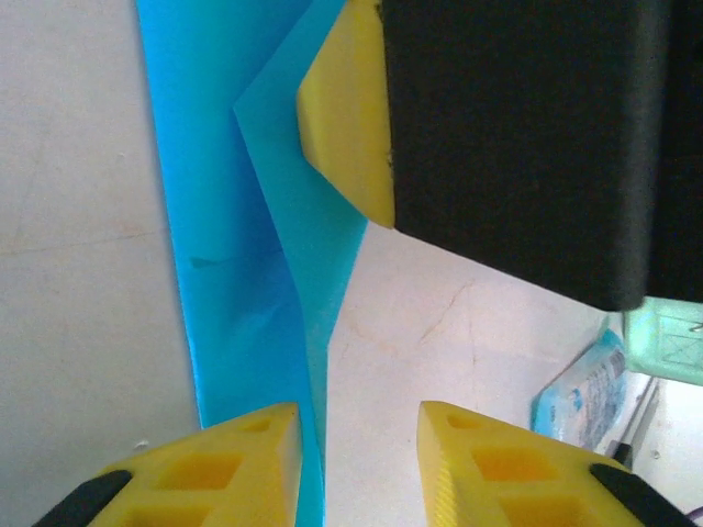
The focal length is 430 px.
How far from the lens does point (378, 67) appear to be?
2.42 inches

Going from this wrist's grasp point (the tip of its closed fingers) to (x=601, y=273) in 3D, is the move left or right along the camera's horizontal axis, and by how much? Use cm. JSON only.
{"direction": "right", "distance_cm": 2.9}

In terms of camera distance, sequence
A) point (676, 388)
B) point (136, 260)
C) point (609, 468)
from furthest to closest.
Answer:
point (676, 388), point (136, 260), point (609, 468)

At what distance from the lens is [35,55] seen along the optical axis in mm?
71

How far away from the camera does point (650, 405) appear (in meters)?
0.550

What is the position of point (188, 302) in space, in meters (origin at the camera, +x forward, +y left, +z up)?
(0.092, 0.035, -0.008)

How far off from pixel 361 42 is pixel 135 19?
0.050 meters

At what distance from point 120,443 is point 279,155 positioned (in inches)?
2.75

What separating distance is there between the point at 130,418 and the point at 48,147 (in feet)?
0.174

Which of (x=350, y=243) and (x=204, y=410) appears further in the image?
(x=350, y=243)

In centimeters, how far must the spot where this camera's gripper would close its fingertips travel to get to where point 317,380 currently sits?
3.1

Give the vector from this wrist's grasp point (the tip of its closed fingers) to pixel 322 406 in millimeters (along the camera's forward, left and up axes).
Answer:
(31, 10, -7)

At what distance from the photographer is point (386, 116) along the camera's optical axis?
63mm

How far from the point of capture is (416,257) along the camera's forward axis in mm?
154

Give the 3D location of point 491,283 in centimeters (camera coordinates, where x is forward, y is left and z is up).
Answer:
(19.8, -6.4, -1.0)

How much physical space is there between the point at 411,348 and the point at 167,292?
0.092m

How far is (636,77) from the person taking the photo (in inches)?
1.81

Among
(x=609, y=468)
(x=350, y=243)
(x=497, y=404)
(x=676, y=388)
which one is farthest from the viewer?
(x=676, y=388)

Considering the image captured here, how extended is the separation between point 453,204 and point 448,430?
4.0cm

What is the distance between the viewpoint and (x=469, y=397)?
0.190m

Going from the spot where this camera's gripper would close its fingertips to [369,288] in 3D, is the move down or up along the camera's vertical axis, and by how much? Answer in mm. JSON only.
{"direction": "up", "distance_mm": 27}

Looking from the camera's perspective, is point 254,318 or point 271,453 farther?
point 254,318

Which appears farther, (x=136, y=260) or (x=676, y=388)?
(x=676, y=388)

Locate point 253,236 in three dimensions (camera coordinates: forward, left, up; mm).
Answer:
(103, 23, 6)

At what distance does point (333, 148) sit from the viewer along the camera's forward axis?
79mm

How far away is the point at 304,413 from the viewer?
0.119 m
